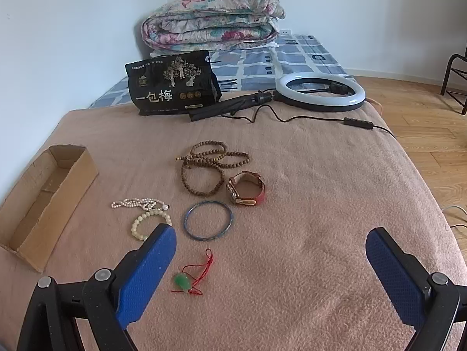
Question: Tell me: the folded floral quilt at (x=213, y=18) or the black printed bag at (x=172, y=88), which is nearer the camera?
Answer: The black printed bag is closer to the camera.

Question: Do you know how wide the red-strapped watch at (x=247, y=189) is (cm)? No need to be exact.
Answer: Maybe 6 cm.

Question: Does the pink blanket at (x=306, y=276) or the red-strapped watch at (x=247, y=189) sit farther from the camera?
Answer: The red-strapped watch is the more distant one.

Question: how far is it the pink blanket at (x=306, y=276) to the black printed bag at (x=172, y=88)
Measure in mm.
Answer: Around 504 mm.

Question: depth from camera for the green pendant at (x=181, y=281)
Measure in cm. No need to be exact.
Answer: Around 25 cm.

